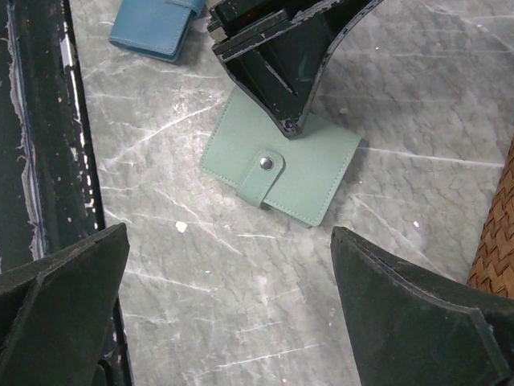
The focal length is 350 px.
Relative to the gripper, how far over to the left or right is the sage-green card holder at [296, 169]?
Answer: Just about 4.7 cm to the right.
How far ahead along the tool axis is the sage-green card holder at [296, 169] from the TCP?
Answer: Still 9.9 cm.
